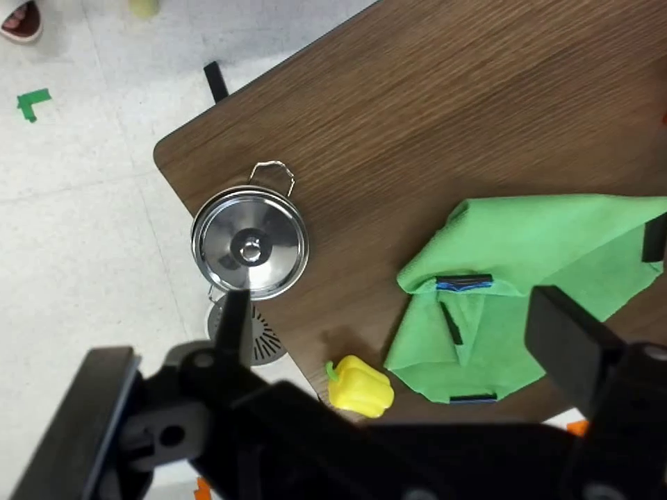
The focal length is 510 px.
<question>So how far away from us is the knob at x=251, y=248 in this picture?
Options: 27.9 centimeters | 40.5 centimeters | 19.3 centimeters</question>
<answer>40.5 centimeters</answer>
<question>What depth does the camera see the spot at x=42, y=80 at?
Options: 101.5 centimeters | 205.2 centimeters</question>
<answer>101.5 centimeters</answer>
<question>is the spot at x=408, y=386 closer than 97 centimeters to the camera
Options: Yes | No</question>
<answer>Yes</answer>
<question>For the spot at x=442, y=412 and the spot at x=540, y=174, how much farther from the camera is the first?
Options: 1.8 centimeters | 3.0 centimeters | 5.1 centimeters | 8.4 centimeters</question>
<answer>8.4 centimeters</answer>
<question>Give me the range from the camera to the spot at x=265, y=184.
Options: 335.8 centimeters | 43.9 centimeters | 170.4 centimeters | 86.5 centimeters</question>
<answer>43.9 centimeters</answer>
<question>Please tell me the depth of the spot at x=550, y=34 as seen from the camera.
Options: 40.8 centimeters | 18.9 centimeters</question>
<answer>40.8 centimeters</answer>
